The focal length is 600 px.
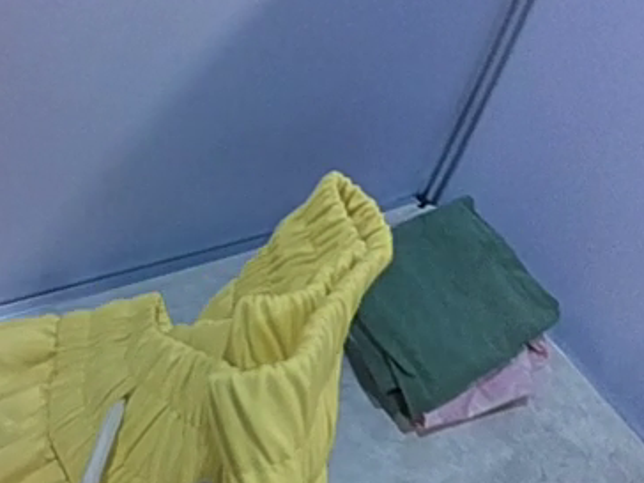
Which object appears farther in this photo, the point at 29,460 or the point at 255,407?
the point at 29,460

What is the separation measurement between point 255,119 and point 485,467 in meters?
0.47

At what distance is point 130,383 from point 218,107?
1.409ft

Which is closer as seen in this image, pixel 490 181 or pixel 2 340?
pixel 2 340

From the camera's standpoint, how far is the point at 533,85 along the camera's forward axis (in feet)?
2.76

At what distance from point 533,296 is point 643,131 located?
0.871 feet

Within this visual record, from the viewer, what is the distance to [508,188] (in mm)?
922

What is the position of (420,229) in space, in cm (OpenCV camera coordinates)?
(12.7, -1.6, 77.1)

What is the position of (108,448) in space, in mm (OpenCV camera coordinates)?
(-85, 84, 223)

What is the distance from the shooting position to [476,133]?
94.9cm

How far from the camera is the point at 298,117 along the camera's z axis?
704 mm

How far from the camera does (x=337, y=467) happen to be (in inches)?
23.06

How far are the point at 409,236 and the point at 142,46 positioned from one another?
40.7 centimetres

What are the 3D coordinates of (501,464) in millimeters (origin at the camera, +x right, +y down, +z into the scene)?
(212, 257, 649)

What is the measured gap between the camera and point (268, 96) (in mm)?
648

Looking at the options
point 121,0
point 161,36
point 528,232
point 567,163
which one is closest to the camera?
point 121,0

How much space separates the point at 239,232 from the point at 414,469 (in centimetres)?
37.4

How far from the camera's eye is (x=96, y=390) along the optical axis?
0.23 meters

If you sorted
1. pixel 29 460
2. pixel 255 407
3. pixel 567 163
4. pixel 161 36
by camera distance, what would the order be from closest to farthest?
pixel 255 407, pixel 29 460, pixel 161 36, pixel 567 163

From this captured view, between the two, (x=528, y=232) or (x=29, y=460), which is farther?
(x=528, y=232)

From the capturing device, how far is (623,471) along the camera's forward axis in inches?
27.15

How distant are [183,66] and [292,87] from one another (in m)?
0.15

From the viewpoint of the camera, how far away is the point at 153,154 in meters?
0.60
